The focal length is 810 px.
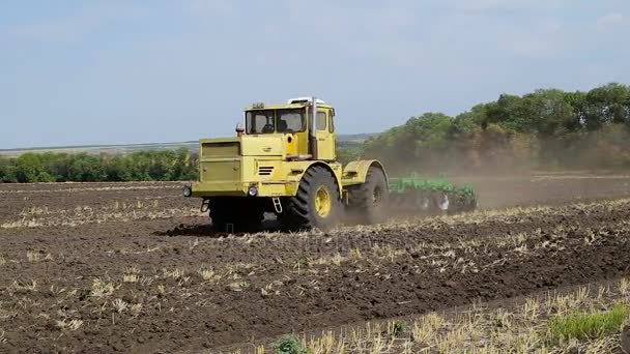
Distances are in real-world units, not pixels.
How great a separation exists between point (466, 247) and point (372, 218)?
5492 millimetres

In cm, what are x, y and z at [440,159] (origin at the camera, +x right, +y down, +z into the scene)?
(621, -84, 3988)

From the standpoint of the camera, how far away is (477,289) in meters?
10.6

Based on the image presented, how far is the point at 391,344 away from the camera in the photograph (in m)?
7.50

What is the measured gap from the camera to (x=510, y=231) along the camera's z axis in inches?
622

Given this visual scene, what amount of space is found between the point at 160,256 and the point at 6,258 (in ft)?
8.30

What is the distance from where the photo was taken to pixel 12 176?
6253 centimetres

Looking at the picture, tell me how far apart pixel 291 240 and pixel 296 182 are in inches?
71.9

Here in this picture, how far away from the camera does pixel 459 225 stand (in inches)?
655

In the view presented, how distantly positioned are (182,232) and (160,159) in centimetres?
4348

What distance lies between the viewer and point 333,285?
10273 mm

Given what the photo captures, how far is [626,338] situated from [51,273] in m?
7.40

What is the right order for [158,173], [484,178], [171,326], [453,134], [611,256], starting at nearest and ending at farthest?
[171,326] < [611,256] < [484,178] < [453,134] < [158,173]

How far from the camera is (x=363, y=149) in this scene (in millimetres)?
34938

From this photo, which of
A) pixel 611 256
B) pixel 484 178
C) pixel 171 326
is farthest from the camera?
pixel 484 178

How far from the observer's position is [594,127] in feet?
146

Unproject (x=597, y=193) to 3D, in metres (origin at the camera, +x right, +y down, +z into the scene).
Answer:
(10.00, 0.57, 28.64)

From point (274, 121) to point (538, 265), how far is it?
7100 millimetres

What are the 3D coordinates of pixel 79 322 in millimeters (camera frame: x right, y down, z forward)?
(-2472, 1526, 8477)

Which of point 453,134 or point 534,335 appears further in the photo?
point 453,134

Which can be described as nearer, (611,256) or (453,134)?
(611,256)

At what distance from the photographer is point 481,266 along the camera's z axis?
38.5 ft

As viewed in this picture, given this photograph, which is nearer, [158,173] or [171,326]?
[171,326]
